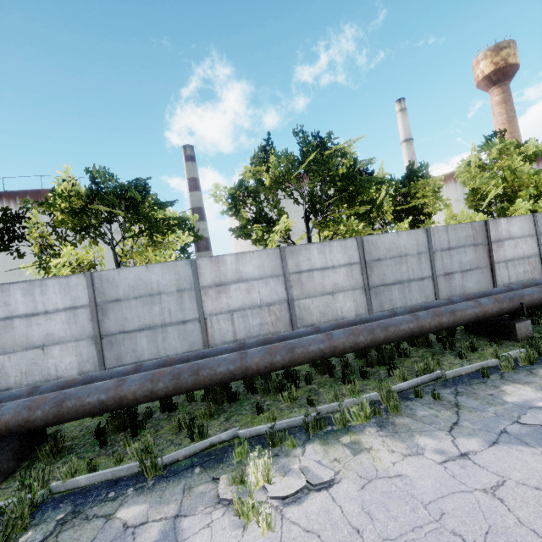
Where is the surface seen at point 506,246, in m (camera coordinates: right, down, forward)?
(9.90, -1.05, 11.42)

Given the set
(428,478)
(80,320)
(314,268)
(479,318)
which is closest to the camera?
(428,478)

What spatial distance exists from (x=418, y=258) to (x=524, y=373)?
5290mm

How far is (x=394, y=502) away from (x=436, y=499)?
1.55 ft

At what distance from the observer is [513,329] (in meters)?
7.44

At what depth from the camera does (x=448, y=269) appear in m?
10.6

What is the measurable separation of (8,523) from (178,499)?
2.04m

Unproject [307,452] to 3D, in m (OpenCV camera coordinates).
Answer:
(0.58, 2.84, 4.24)

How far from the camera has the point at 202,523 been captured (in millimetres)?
3260

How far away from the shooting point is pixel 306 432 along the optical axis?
466 centimetres

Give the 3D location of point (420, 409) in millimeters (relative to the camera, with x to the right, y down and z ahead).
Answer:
(2717, 2517, 4926)

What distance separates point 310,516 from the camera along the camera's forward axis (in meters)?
3.13

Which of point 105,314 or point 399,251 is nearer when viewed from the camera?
point 105,314

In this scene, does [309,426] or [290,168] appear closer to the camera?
[309,426]

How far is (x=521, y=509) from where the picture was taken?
2.83 metres

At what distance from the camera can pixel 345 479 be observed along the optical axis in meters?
3.59

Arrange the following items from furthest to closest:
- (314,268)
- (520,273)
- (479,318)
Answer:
(520,273), (314,268), (479,318)

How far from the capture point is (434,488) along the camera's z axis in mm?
3244

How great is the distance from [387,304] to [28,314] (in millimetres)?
11113

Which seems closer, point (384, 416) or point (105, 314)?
point (384, 416)

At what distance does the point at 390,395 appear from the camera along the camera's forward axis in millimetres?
5172

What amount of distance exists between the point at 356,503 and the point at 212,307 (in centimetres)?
621

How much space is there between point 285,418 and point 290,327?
152 inches
